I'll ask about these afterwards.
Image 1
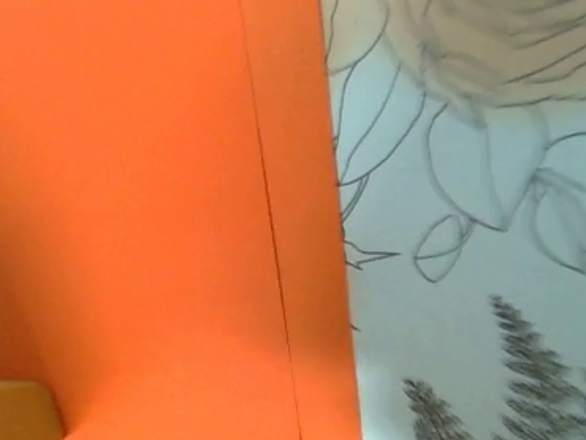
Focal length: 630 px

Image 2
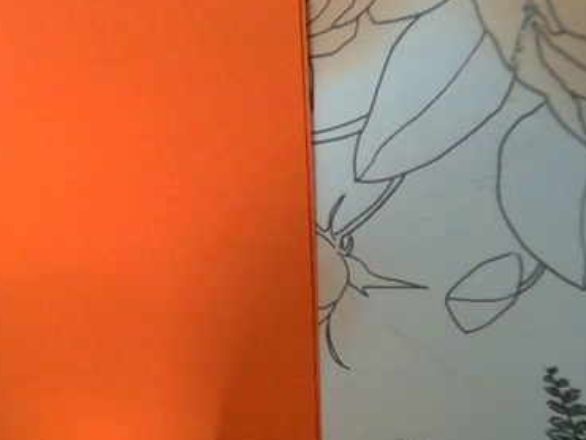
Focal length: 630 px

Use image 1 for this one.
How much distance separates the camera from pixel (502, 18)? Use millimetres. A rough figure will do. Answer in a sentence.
It's 82 mm away.
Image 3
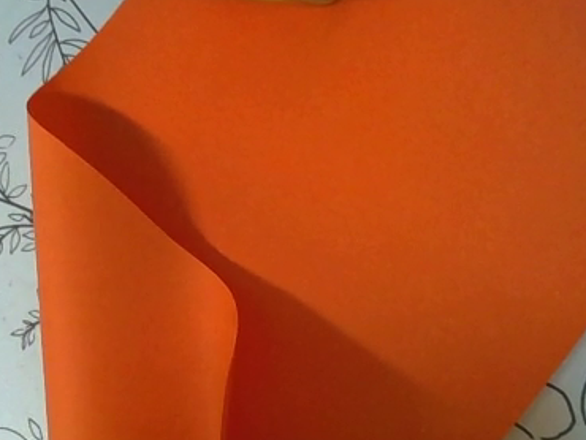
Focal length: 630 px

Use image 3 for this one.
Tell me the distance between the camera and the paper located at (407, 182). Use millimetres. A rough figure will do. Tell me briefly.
Close to 98 mm.
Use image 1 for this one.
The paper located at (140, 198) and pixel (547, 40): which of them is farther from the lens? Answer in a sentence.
I'd go with the paper located at (140, 198).
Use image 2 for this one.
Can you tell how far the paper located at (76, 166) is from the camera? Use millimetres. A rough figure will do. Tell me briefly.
About 91 mm from the camera.
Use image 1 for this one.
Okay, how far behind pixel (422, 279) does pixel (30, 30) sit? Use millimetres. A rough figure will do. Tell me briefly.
Roughly 40 mm.
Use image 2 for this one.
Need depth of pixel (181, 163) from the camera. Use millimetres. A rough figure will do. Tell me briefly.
Looks like 83 mm.
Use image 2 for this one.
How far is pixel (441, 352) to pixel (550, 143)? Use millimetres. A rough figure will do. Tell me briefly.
Roughly 25 mm.
